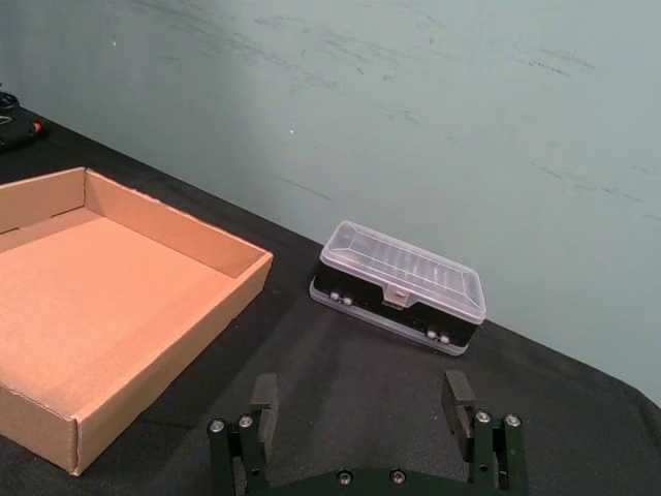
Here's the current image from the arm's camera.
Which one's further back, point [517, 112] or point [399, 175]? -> Point [399, 175].
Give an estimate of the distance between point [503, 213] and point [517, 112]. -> 155 millimetres.
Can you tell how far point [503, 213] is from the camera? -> 651 millimetres.
